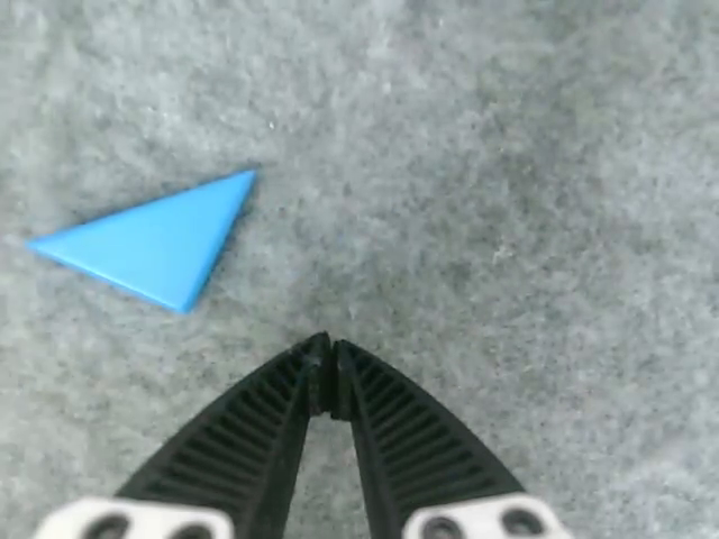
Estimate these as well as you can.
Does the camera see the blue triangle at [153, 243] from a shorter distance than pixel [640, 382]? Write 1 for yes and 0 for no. 1
